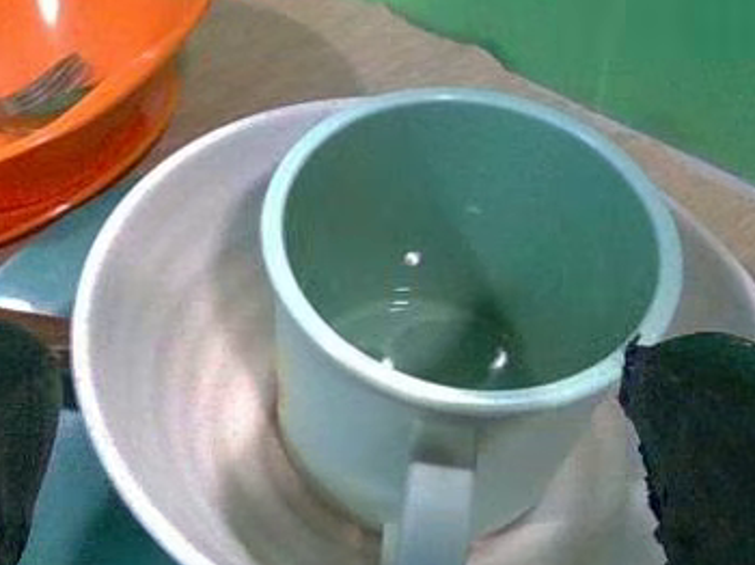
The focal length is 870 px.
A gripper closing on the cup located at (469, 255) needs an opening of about 0.077 metres.
